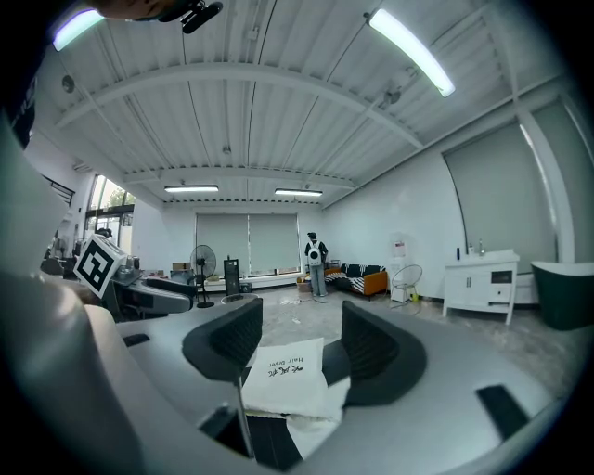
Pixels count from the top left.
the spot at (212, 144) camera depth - 5.8 ft
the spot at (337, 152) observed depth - 7.6 ft
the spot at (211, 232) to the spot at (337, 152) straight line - 13.9 ft
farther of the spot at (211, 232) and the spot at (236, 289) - the spot at (211, 232)
